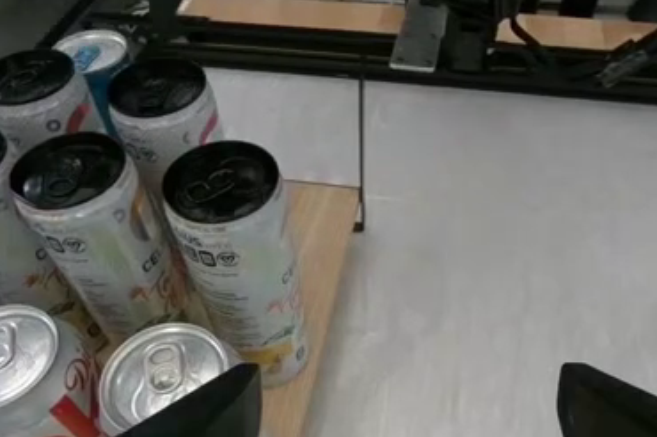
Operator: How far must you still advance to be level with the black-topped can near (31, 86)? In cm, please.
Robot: 24
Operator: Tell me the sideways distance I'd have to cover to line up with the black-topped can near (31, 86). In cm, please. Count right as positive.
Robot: -19
